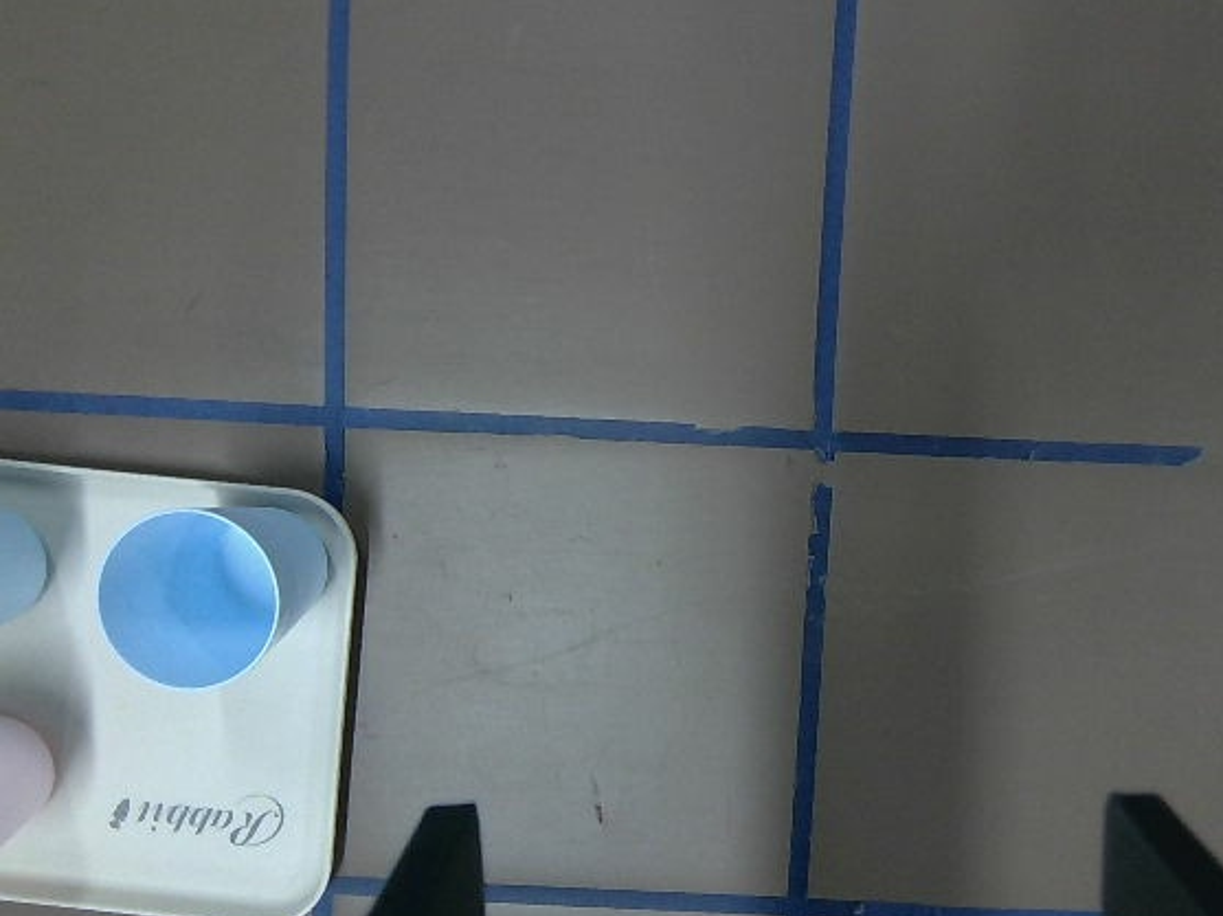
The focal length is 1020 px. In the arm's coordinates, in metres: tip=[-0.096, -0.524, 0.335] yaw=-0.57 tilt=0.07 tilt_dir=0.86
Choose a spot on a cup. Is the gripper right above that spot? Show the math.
Cup: pixel (203, 587)
Spot straight below the gripper: (733, 541)
Offset right in the picture ≈ -0.252 m
Offset up in the picture ≈ -0.014 m
Picture right, in the arm's axes = (cos(yaw), sin(yaw)) = (cos(-0.57), sin(-0.57)) = (0.842, -0.540)
Picture up, in the arm's axes = (-sin(yaw), cos(yaw)) = (0.540, 0.842)
Move = offset right × picture right + offset up × picture up = -0.252 × (0.842, -0.540) + (-0.014) × (0.540, 0.842) = (-0.220, 0.124) m
Goal = tip + move = (-0.096, -0.524) + (-0.220, 0.124) = (-0.316, -0.400) m
Distance to move = √((-0.220)² + 0.124²) = 0.253 m
Lined up (within 0.02 m)? 0.253 ≥ 0.02, so no
